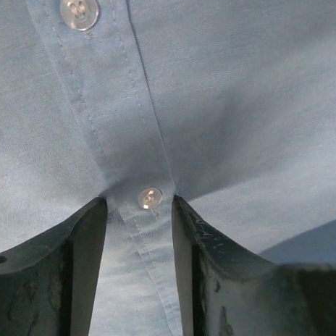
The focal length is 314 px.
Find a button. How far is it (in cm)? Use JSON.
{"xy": [149, 197], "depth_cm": 13.1}
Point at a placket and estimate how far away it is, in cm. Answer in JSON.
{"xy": [140, 228], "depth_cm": 14.1}
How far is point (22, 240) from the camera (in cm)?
14.1
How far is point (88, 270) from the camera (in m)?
0.12
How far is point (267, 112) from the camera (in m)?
0.11
